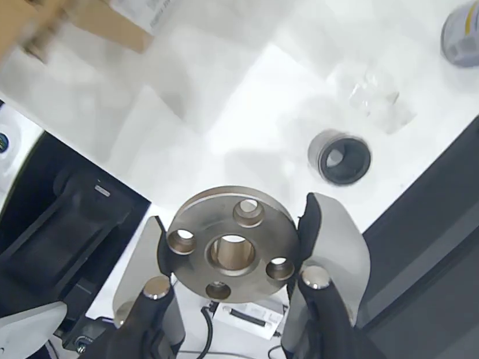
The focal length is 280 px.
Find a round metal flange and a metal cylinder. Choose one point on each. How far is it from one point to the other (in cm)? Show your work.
Round metal flange: pixel (231, 230), depth ≈ 10.7 cm
Metal cylinder: pixel (340, 156), depth ≈ 27.8 cm
Gap in the image plane ≈ 12.6 cm
Depth gap = 27.8 - 10.7 = 17.1 cm
Distance = sqrt(gap in the image plane^2 + depth gap^2) = sqrt(12.6^2 + 17.1^2) = 21.2 cm
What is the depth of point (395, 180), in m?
0.327
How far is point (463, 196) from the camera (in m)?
0.838
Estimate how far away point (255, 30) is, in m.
0.287
